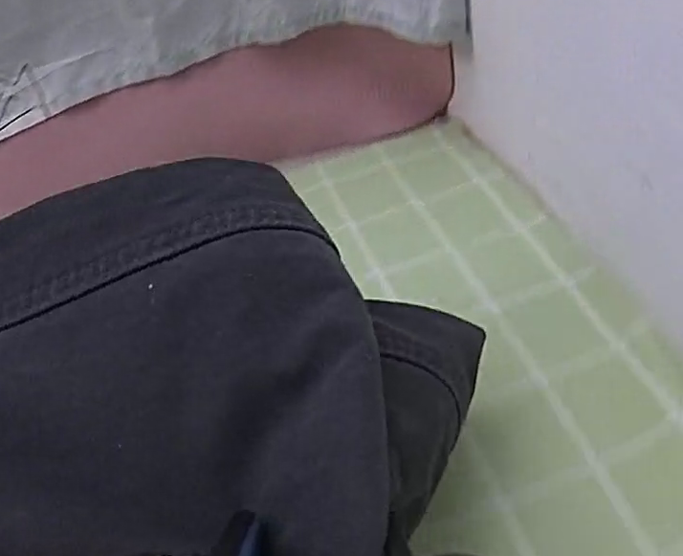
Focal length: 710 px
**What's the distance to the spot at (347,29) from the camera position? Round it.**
approximately 41 centimetres

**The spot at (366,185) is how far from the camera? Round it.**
approximately 41 centimetres

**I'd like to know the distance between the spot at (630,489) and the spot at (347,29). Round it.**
approximately 31 centimetres

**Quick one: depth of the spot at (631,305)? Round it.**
approximately 29 centimetres

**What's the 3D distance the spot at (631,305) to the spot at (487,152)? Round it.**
approximately 15 centimetres

